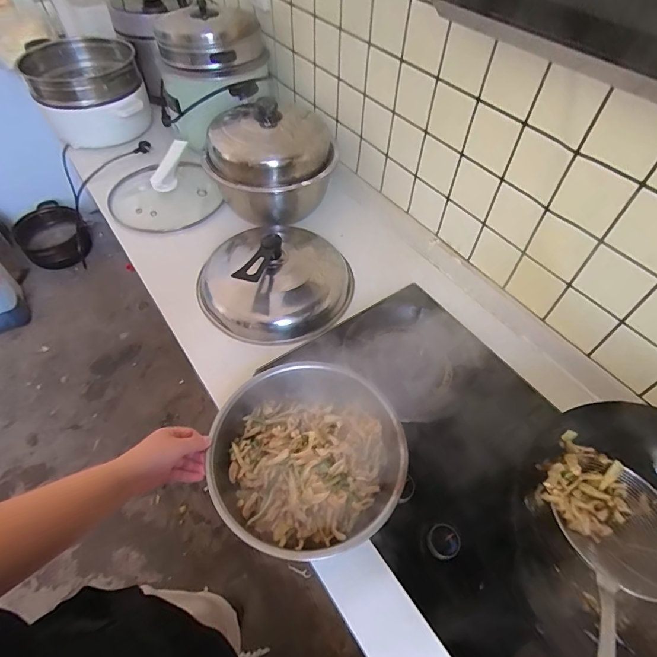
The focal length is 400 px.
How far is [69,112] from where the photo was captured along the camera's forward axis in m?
1.015

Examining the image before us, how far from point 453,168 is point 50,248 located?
1.667 metres

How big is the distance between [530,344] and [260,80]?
89.4 cm

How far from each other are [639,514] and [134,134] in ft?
4.528

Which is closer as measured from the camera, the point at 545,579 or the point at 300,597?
the point at 545,579

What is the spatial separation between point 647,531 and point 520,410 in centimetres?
20.6

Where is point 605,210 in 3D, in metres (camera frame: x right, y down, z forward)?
(0.399, -0.171, 0.580)

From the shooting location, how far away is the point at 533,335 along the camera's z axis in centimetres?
79.5

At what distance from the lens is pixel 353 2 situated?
0.780 meters

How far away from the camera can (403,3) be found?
0.688 meters

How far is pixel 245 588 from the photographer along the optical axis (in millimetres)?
1157

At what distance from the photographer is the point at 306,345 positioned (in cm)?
76.3

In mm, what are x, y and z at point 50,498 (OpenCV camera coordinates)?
(-286, 175, 413)

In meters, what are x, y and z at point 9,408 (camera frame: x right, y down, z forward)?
(-1.103, 0.278, 1.392)

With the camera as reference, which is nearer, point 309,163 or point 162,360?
point 309,163

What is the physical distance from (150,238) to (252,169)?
0.306 m

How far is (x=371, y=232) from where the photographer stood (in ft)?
3.182

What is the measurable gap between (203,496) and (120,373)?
1.789ft

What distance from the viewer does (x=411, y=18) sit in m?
0.694

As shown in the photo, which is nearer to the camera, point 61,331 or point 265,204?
point 265,204

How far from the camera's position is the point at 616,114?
1.708ft

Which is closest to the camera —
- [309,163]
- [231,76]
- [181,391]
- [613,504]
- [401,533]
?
[613,504]

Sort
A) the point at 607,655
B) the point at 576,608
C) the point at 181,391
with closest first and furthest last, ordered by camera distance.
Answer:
the point at 607,655 → the point at 576,608 → the point at 181,391
